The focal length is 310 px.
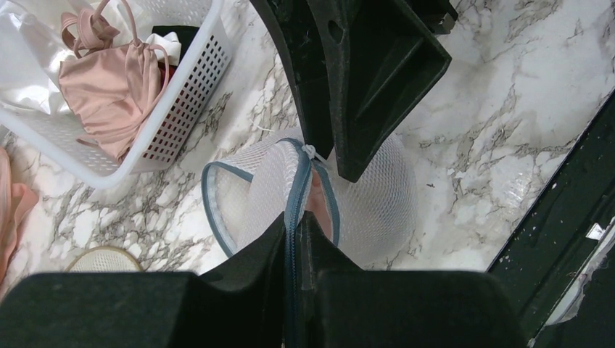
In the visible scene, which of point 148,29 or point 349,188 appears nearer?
point 349,188

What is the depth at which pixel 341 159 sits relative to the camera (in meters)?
0.164

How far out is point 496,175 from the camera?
13.05 inches

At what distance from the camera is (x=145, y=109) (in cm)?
34.1

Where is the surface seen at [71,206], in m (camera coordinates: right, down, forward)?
(-0.359, 0.044, 0.468)

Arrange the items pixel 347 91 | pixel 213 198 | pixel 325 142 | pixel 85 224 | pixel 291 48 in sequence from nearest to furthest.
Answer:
pixel 347 91
pixel 291 48
pixel 325 142
pixel 213 198
pixel 85 224

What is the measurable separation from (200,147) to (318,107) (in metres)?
0.291

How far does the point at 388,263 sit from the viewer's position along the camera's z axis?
13.49 inches

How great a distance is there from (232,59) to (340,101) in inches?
13.57

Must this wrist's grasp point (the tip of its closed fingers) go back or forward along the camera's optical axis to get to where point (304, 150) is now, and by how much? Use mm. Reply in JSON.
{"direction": "forward", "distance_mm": 32}

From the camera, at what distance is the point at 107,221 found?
44.7cm

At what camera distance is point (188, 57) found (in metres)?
0.329

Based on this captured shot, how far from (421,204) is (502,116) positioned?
0.130m

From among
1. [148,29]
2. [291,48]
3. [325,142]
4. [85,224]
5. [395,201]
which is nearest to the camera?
[291,48]

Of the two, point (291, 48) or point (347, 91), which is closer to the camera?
point (347, 91)

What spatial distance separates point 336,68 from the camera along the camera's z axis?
0.454 ft

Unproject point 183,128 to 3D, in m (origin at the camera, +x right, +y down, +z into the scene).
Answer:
(-0.164, -0.064, 0.406)

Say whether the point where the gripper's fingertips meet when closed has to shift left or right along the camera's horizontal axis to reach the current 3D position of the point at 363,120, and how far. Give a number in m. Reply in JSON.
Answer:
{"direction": "right", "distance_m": 0.035}

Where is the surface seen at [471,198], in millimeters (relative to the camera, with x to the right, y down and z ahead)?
(171, 22, 334)

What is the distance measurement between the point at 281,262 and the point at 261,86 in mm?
362

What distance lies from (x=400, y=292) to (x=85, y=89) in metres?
0.448

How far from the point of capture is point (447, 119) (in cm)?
35.3

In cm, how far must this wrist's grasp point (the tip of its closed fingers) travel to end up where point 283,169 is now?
4.2

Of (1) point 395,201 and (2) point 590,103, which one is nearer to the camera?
(1) point 395,201

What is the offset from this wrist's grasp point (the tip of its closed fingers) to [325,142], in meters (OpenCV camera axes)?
(0.017, -0.040, 0.045)

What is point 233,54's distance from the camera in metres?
0.441

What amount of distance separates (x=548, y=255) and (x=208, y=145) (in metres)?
0.411
